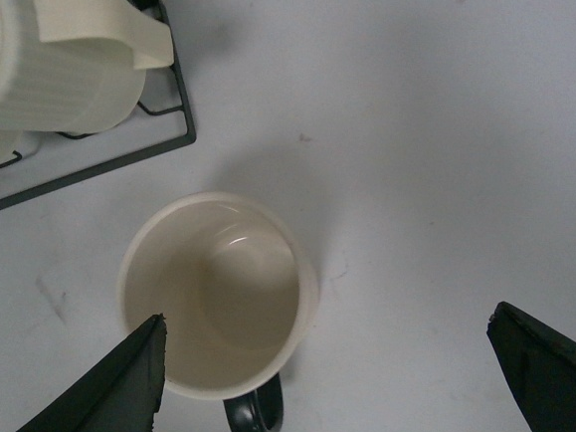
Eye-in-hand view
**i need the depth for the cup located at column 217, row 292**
26.3 cm

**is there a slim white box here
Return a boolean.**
false

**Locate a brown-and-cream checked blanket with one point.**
no brown-and-cream checked blanket in this image

